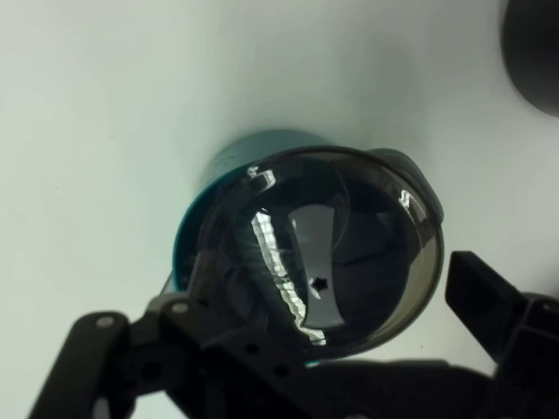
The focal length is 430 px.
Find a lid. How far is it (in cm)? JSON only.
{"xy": [321, 233], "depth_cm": 18.2}
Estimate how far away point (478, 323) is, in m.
0.137
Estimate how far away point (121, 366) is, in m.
0.103
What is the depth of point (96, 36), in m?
0.243
